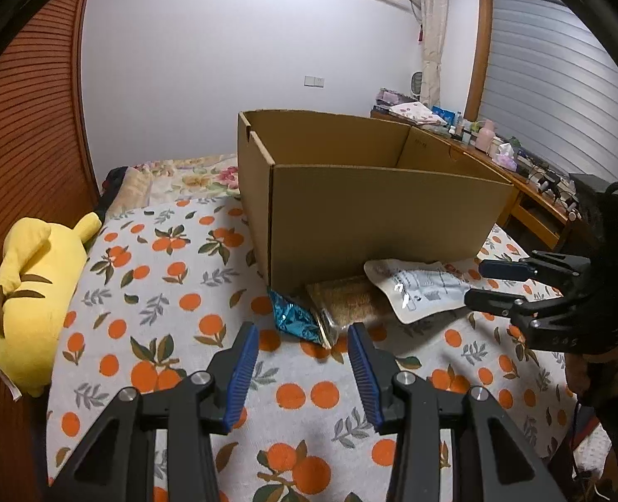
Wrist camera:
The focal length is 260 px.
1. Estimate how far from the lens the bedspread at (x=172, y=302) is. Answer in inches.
8.0 inches.
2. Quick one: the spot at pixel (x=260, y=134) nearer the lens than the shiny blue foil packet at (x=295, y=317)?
No.
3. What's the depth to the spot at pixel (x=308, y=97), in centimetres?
184.4 centimetres.
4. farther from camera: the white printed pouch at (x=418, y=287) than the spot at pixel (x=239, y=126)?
No.
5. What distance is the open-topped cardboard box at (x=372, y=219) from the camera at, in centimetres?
19.6 centimetres.
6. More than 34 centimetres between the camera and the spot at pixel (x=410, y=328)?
No.
